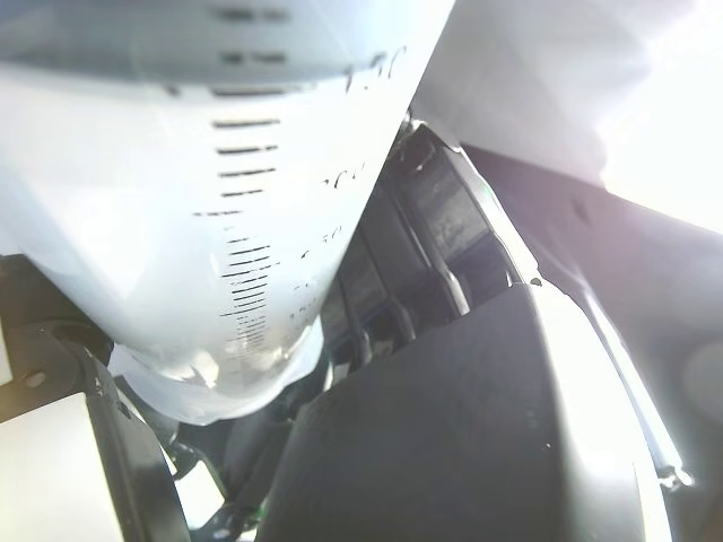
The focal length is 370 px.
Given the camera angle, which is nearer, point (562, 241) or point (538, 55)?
point (538, 55)

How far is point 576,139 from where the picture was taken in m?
0.427

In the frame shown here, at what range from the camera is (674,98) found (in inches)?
13.63

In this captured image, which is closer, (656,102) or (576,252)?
(656,102)

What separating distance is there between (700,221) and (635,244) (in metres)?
0.074

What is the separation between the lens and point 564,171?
1.543ft

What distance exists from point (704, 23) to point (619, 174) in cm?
16.4

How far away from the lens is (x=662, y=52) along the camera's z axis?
1.061 feet

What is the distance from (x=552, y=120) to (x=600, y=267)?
20.8cm

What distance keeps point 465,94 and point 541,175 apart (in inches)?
5.68

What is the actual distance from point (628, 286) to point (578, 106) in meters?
0.245

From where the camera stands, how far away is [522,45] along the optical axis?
374mm

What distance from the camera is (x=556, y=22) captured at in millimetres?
343

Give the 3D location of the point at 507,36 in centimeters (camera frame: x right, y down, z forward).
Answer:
(12.3, -25.5, 37.5)

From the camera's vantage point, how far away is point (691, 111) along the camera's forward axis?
0.347 m

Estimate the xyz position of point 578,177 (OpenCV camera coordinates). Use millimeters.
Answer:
(241, -139, 466)

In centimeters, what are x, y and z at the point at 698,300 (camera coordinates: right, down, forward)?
(38.9, 1.6, 45.9)

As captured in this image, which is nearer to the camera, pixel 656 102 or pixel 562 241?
pixel 656 102

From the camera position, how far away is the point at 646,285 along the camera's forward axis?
48.5cm

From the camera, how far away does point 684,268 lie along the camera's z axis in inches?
17.97

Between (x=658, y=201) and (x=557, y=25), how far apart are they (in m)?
0.231
